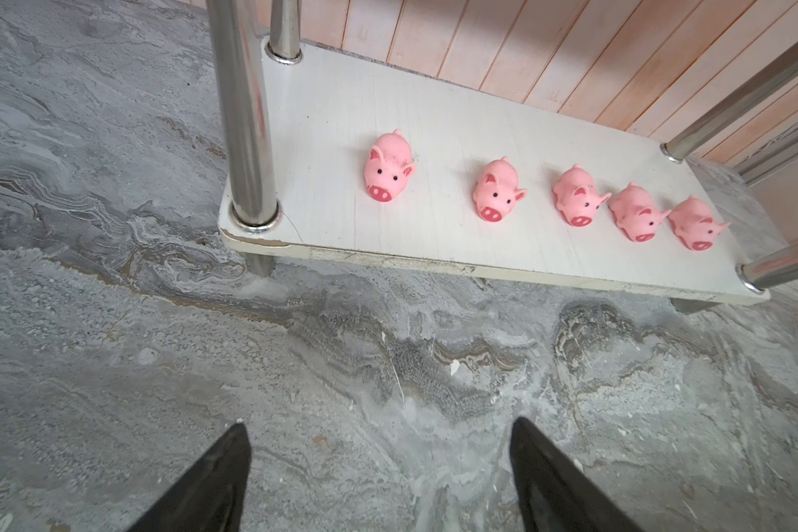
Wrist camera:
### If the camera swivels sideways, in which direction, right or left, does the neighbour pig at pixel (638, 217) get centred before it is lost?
Right

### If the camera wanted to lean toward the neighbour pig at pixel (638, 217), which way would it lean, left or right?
Right

